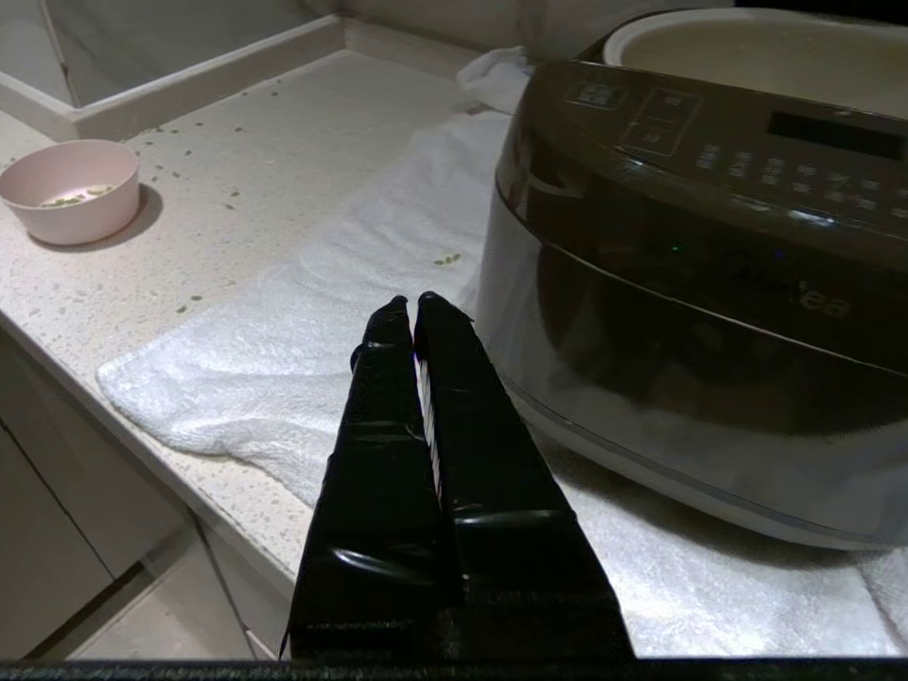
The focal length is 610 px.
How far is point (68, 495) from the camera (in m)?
0.90
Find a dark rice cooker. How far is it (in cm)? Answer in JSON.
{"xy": [727, 283], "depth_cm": 20.9}
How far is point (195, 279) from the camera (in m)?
0.50
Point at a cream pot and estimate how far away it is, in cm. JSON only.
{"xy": [785, 47], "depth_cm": 40.9}
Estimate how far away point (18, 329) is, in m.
0.47
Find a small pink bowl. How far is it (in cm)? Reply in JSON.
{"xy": [67, 188], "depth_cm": 58.7}
